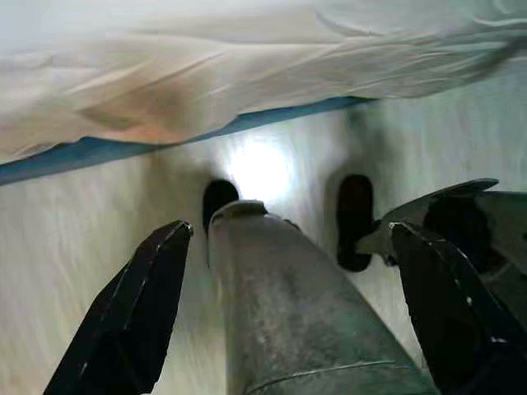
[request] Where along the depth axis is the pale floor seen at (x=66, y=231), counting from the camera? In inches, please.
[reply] The pale floor seen at (x=66, y=231) lies at roughly 23.4 in from the camera.
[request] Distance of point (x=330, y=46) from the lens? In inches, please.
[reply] Relative to the camera, point (x=330, y=46) sits at a depth of 8.3 in.
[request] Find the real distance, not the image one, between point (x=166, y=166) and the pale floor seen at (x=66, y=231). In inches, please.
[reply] Point (x=166, y=166) and the pale floor seen at (x=66, y=231) sit about 8.3 in from each other.
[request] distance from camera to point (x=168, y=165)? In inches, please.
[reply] The range from the camera to point (x=168, y=165) is 23.8 in.
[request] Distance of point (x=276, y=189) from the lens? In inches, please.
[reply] Point (x=276, y=189) appears at a camera distance of 25.2 in.
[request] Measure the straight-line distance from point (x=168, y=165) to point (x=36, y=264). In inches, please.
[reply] The distance from point (x=168, y=165) to point (x=36, y=264) is 11.6 in.
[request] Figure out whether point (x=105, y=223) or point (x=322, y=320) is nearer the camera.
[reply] Looking at point (x=322, y=320) and point (x=105, y=223), the camera sits closer to point (x=322, y=320).
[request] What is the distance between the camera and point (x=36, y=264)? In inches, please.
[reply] The estimated depth of point (x=36, y=264) from the camera is 23.5 in.
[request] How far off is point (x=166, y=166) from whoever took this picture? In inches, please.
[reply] Along the camera's viewing axis, point (x=166, y=166) is 23.8 in out.
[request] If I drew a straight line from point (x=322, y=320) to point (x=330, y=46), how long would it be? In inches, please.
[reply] A straight line from point (x=322, y=320) to point (x=330, y=46) would be 6.4 in long.
